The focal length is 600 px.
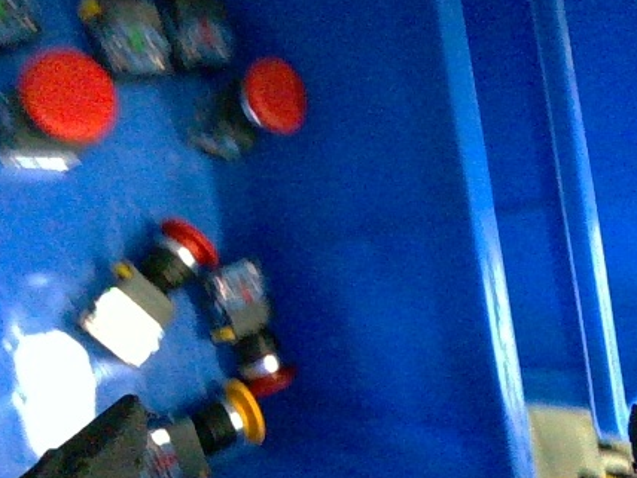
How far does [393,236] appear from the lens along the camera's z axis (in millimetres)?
305

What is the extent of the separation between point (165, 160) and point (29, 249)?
97 mm

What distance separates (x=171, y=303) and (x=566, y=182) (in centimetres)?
23.3

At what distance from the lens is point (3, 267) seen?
0.294m

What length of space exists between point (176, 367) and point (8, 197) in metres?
0.129

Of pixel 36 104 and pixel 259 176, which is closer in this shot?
pixel 36 104

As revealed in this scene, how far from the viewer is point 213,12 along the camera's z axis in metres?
0.353

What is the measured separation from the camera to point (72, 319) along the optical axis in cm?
31.0

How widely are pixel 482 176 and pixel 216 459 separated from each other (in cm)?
21.5

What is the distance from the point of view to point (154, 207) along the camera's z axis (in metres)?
0.353

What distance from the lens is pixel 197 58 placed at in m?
0.347

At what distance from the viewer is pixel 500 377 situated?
0.266 metres

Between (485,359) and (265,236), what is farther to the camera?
(265,236)

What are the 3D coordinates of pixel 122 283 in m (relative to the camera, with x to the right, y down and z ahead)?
(-0.101, 0.023, 0.307)

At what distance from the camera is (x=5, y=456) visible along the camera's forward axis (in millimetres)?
280

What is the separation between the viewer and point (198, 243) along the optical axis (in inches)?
13.18

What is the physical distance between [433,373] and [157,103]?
0.225 m

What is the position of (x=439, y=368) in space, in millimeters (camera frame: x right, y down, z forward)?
(60, 64, 288)

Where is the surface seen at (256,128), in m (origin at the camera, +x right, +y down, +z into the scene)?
(-0.036, -0.064, 0.355)

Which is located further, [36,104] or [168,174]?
[168,174]

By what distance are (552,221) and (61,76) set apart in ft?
0.896
